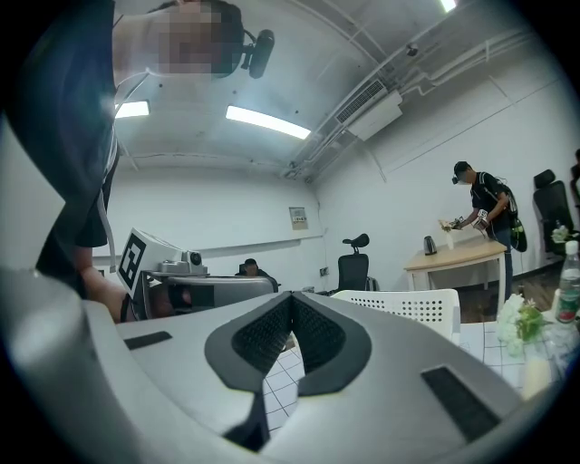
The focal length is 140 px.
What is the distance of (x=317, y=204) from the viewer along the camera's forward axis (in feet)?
12.427

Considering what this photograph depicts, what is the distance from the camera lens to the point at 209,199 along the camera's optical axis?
2434mm

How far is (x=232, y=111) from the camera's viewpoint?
51.81 inches

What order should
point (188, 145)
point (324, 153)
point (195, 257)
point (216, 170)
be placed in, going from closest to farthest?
point (195, 257)
point (188, 145)
point (216, 170)
point (324, 153)

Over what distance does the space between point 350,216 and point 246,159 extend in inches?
99.49

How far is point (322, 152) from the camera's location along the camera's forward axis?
2.845 meters

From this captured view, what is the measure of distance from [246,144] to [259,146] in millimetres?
281

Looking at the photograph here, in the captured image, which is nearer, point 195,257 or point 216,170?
point 195,257

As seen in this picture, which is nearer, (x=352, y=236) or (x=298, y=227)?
(x=352, y=236)

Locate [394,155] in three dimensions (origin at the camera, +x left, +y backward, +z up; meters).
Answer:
(-1.845, -1.928, 1.308)

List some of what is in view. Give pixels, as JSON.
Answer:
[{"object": "basket", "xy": [410, 308]}]

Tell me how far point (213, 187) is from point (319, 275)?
3.165m

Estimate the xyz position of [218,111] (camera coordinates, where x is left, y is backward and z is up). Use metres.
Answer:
(1.156, -1.636, 1.884)

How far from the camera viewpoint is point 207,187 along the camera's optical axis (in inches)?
97.15

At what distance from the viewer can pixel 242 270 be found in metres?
2.320

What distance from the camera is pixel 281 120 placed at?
5.379 ft

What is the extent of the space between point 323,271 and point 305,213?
61.87 inches

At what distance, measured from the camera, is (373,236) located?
2438mm
